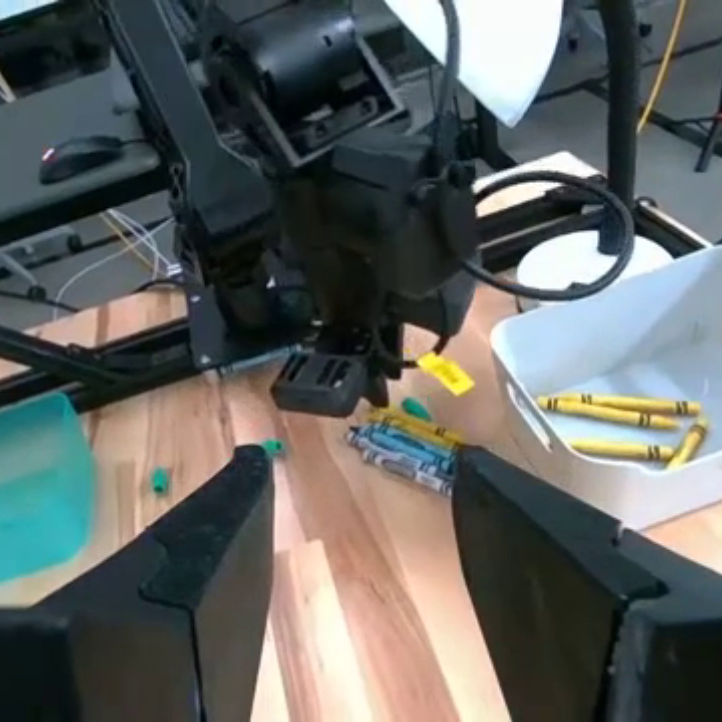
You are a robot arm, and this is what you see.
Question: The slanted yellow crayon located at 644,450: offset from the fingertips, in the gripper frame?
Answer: right 208 mm / down 148 mm / forward 282 mm

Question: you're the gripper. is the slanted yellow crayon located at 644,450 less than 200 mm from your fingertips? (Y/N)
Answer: N

